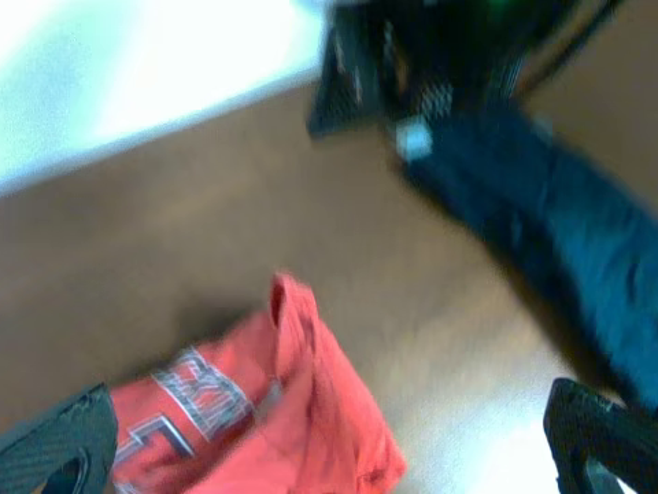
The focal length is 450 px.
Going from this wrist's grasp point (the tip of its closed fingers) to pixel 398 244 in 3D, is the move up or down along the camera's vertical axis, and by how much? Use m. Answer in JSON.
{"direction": "up", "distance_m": 0.037}

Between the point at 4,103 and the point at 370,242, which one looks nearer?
the point at 4,103

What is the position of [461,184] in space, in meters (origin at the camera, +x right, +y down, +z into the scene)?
(0.184, -0.087, 0.617)

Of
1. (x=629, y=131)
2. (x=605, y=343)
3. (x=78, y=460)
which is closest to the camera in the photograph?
(x=78, y=460)

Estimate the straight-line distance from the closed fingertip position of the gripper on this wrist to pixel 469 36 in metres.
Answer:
0.219

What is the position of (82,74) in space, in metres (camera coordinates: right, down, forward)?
(-0.264, -0.185, 0.477)

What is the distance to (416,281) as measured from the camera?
551 mm

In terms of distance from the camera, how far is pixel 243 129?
63.5 cm

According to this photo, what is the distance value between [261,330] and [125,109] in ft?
1.107

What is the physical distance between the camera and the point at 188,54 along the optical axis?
545 millimetres

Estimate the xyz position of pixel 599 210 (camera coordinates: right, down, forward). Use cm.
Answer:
(37.6, -5.0, 60.9)

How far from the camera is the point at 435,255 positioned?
57.8 cm

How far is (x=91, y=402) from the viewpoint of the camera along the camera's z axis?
87 millimetres

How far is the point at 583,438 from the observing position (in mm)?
81

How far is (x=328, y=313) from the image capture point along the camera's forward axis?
50.6cm

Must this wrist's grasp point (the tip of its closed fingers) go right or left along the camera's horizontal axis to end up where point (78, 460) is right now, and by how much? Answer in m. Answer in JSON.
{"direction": "left", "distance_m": 0.047}

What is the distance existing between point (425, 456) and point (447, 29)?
15.19 inches

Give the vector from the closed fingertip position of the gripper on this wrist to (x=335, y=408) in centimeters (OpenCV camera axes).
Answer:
(0.5, 10.9, 30.0)

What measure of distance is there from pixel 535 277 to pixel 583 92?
1.172ft

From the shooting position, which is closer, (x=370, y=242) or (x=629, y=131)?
(x=370, y=242)

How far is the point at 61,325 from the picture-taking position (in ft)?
1.461

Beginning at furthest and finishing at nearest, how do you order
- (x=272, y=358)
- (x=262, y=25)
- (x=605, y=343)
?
(x=262, y=25)
(x=605, y=343)
(x=272, y=358)

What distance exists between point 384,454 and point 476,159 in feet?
1.447

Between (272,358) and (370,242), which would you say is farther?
(370,242)

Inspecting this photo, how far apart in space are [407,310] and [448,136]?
0.305m

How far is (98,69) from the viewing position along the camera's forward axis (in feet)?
1.585

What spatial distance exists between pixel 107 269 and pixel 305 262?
0.218 m
